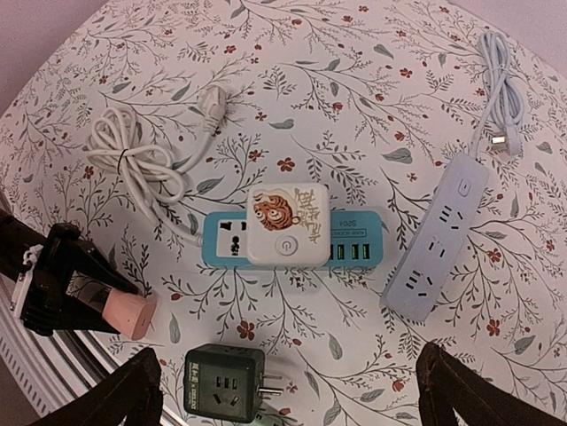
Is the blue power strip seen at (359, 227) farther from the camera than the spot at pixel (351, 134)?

No

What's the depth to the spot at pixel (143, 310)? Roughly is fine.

26 centimetres

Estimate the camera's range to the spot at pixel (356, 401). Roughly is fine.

24 centimetres

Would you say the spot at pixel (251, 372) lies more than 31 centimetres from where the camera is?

No

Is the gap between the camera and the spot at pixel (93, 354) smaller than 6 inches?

No

